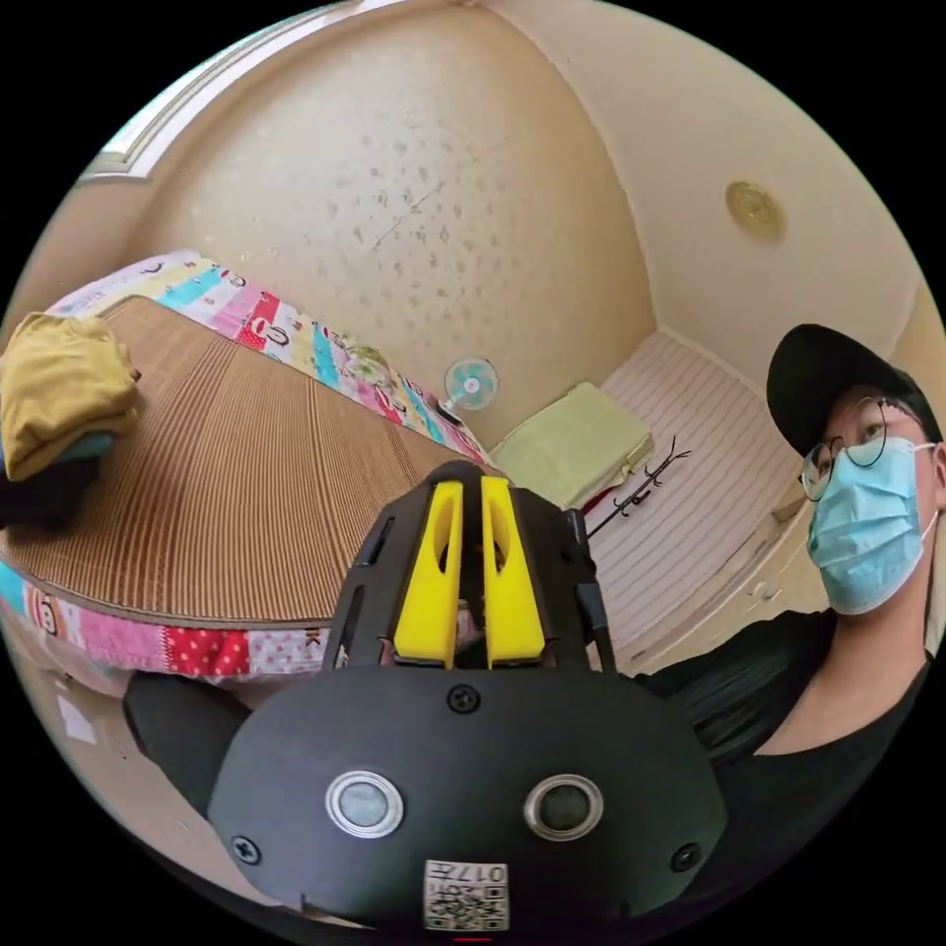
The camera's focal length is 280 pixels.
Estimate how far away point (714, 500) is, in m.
2.072
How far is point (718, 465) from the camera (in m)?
2.113
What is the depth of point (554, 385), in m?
2.640
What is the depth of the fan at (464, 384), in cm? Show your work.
True span ≈ 37.7 cm
Opposite edges: (444, 384), (498, 384)
Span in the image = 498 − 444 = 54 px
Distance from the camera = focal length × true span ÷ span in the image = 280 × 37.7 ÷ 54 = 195.5 cm
